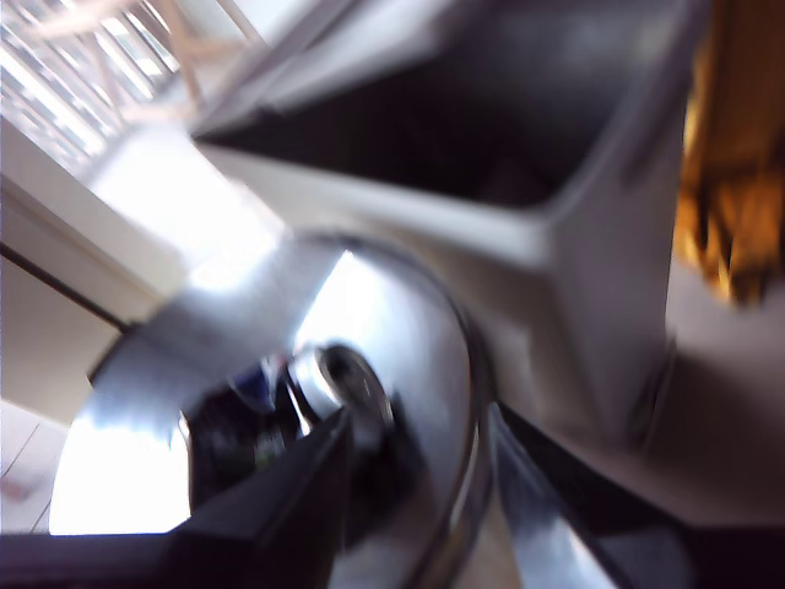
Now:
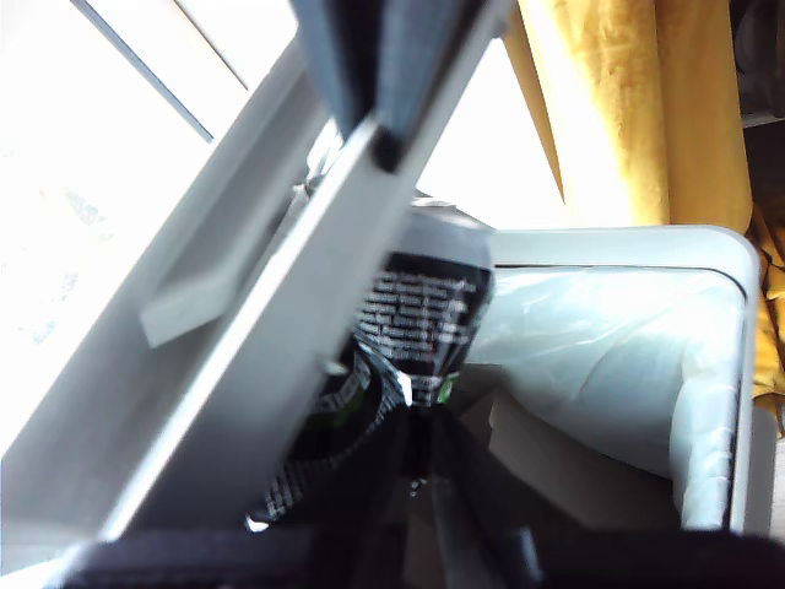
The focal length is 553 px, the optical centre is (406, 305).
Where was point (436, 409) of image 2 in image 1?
on the gripper
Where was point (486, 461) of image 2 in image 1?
on the gripper
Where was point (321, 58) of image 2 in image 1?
out of view
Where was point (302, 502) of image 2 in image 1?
on the gripper
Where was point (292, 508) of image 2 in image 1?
on the gripper
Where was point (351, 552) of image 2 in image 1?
on the gripper
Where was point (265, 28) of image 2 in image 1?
out of view
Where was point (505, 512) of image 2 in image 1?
on the gripper
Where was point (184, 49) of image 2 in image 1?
out of view
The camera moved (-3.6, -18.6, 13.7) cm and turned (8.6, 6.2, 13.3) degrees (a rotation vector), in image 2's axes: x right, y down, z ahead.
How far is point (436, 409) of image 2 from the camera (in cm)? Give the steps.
Match in image 1: it moves with the camera, so can't triangulate
Estimated depth ≈ 12.3 cm
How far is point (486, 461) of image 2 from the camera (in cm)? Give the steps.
Match in image 1: it moves with the camera, so can't triangulate
Estimated depth ≈ 10.0 cm
